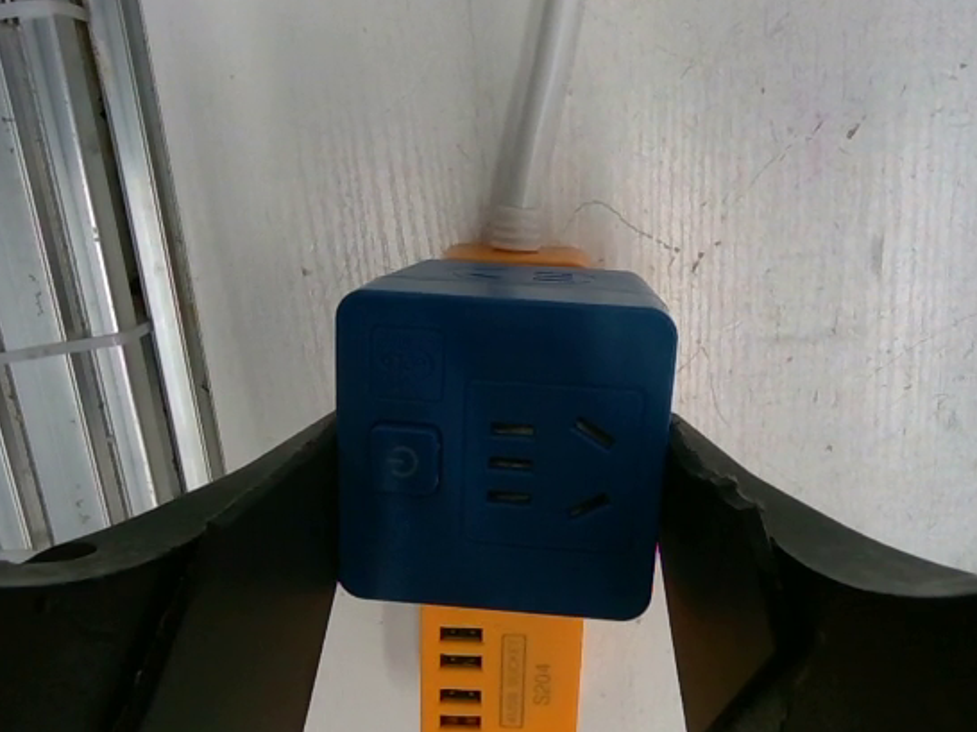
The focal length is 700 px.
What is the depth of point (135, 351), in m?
0.23
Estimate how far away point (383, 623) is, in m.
0.24
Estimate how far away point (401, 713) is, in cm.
25.2
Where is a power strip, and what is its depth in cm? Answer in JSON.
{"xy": [500, 670], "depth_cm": 20.1}
